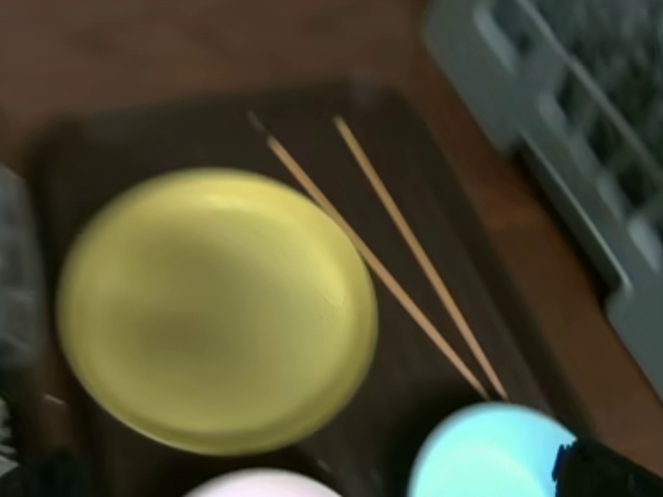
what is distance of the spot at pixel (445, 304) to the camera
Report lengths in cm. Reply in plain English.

The distance from the camera to the spot at pixel (445, 304) is 39.5 cm.

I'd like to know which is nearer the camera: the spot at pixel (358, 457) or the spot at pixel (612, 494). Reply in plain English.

Of the two, the spot at pixel (358, 457) and the spot at pixel (612, 494), the one nearest the camera is the spot at pixel (612, 494).

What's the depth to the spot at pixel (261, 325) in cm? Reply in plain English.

The spot at pixel (261, 325) appears at a camera distance of 35.8 cm.

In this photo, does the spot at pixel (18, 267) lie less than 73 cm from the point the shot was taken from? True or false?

True

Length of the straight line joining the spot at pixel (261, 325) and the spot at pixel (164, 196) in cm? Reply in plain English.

The spot at pixel (261, 325) and the spot at pixel (164, 196) are 10.6 cm apart.

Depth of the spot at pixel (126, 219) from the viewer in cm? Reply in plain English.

The camera sees the spot at pixel (126, 219) at a depth of 36.0 cm.

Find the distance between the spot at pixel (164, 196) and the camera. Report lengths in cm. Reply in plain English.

Looking through the camera, the spot at pixel (164, 196) is about 37.4 cm away.

